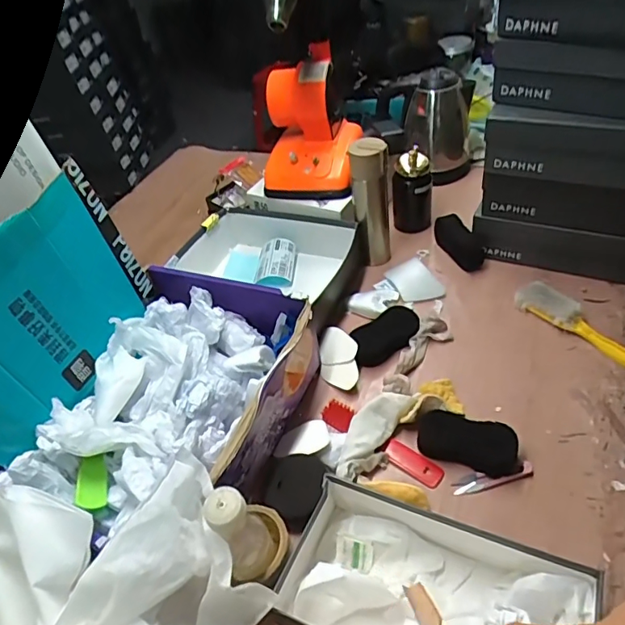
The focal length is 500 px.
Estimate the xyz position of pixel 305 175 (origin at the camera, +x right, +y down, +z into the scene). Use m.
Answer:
(-0.013, -0.255, 0.940)

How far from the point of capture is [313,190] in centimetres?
94.9

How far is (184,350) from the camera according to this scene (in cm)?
69.4

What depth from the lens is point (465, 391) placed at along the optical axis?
733mm

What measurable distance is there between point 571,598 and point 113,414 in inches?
22.20

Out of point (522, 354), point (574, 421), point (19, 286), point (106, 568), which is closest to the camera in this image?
point (106, 568)

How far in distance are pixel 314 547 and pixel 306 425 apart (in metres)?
0.18

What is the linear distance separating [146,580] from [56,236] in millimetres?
423

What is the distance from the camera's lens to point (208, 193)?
45.48 inches

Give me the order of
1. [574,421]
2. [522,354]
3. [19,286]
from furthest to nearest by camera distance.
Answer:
[522,354], [574,421], [19,286]

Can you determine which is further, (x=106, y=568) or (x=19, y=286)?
(x=19, y=286)

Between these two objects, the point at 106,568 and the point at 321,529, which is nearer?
the point at 106,568

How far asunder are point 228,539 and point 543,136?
2.217 ft

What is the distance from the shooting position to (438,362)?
773 mm

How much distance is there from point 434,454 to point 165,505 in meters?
0.37

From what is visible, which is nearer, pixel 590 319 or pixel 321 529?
pixel 321 529

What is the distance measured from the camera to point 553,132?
719 millimetres

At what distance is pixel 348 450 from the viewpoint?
66.9cm

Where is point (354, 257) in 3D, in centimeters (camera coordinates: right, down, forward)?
(8.2, -10.5, 97.5)

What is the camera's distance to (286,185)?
0.97 metres

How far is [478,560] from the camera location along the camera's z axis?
57.4cm

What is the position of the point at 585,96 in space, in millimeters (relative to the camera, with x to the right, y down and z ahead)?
(363, -287, 669)

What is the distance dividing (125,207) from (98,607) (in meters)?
0.96
